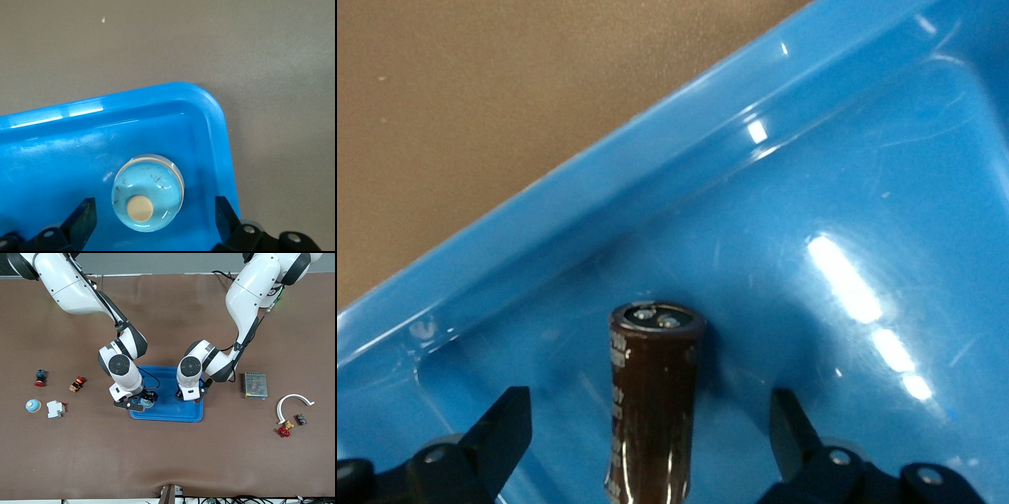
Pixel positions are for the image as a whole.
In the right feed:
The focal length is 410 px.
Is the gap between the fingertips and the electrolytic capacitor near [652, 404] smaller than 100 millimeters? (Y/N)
Y
